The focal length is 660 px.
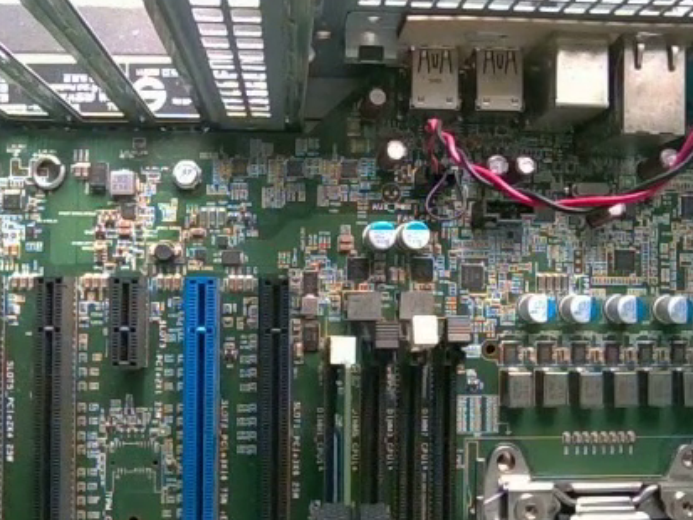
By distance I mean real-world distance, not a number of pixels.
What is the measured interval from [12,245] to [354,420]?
11.0 cm

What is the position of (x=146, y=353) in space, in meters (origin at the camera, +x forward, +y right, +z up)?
(0.184, -0.056, -0.026)

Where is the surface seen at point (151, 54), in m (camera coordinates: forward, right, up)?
(0.184, -0.055, 0.058)

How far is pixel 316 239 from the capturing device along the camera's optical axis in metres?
0.193

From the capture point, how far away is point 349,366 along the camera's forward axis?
169 millimetres

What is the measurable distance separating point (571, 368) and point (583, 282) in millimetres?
26

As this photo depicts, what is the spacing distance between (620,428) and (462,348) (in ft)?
0.189

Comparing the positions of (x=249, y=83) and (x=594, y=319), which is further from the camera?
(x=594, y=319)

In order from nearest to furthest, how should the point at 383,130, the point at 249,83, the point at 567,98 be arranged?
the point at 249,83
the point at 567,98
the point at 383,130

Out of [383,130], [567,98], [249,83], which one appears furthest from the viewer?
[383,130]

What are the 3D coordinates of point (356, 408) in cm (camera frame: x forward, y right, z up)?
(19.0, 0.3, -4.3)

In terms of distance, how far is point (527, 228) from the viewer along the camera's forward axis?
199 millimetres

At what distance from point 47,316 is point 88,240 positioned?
0.025 metres

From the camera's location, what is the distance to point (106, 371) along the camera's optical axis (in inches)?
7.33

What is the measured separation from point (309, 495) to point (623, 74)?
14.3 cm

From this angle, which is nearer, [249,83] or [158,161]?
[249,83]

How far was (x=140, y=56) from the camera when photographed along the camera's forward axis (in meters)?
0.184

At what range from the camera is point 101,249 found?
18.7 centimetres

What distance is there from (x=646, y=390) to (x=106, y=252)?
0.534ft

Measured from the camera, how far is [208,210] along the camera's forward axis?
0.626 feet

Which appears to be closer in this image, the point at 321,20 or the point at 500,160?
the point at 321,20

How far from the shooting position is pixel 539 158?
0.656 ft

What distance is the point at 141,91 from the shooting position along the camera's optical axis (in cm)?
18.5
